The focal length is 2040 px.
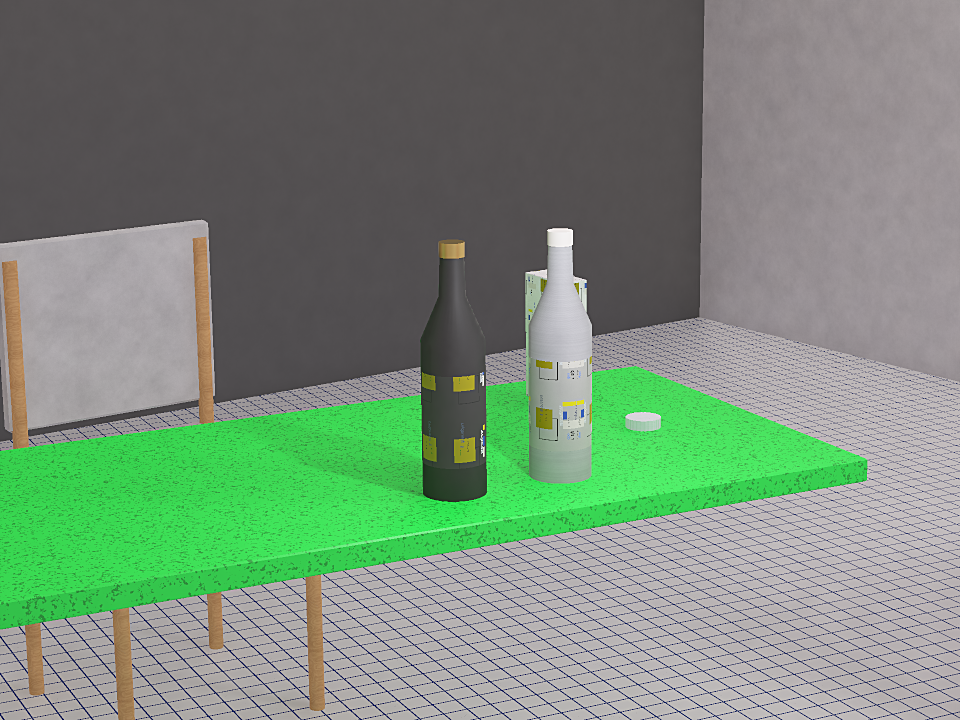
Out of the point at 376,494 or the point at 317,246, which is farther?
the point at 317,246

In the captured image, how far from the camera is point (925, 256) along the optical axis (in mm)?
6080

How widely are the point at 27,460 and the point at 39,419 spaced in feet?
3.85

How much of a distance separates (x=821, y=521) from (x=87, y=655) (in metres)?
1.76

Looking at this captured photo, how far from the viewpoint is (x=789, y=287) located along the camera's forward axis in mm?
6569

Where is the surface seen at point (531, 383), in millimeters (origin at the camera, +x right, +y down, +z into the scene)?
(62, 28, 2446)

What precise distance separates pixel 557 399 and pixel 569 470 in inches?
3.52

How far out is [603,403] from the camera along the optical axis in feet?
9.24

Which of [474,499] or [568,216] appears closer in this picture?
[474,499]

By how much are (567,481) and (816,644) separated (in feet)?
5.62

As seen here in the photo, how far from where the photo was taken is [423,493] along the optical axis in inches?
95.01

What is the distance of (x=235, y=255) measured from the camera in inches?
229.67

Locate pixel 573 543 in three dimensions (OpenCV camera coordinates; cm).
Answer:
(21.2, 41.6, 463.3)

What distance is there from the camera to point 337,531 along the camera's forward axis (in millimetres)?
2282

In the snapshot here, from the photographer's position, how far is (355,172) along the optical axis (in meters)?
6.02

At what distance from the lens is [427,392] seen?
2369mm
